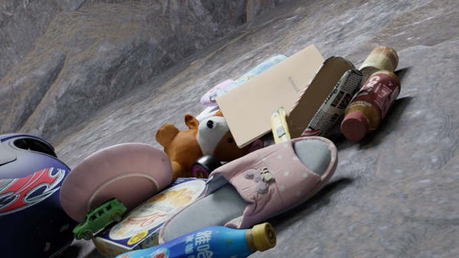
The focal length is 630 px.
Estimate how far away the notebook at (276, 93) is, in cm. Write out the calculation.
Opposite edges: (225, 118), (324, 60)
Actual span parallel to the image plane ≈ 20.2 cm
Apparent span = √((324 - 225)² + (118 - 60)²) = 115 px
Distance = focal length × actual span / apparent span = 630 × 20.2 / 115 = 110.7 cm
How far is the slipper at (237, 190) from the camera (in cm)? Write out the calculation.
Opposite edges: (159, 230), (338, 155)
Actual span parallel to the image plane ≈ 26.4 cm
Apparent span = √((338 - 159)² + (230 - 155)²) = 194 px
Distance = focal length × actual span / apparent span = 630 × 26.4 / 194 = 85.7 cm
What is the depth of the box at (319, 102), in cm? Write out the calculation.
Opposite edges: (347, 59), (292, 138)
Actual span parallel to the image plane ≈ 15.2 cm
Apparent span = √((347 - 292)² + (138 - 59)²) = 96 px
Distance = focal length × actual span / apparent span = 630 × 15.2 / 96 = 99.8 cm
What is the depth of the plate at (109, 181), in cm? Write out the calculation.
Opposite edges: (59, 193), (171, 164)
Actual span parallel to the image plane ≈ 19.5 cm
Apparent span = √((171 - 59)² + (193 - 164)²) = 116 px
Distance = focal length × actual span / apparent span = 630 × 19.5 / 116 = 105.9 cm
